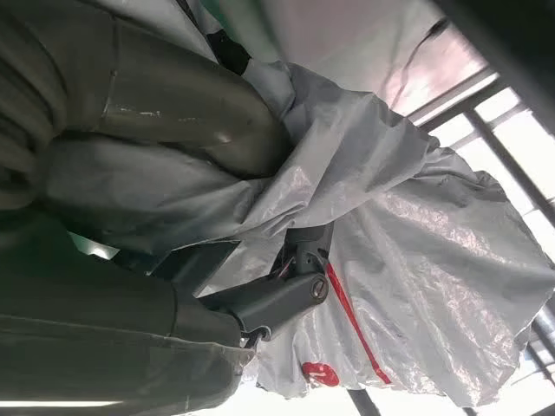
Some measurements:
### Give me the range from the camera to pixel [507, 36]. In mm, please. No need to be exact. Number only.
292

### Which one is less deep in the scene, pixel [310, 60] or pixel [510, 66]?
pixel [510, 66]

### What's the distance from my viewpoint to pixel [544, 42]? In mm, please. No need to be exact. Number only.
282

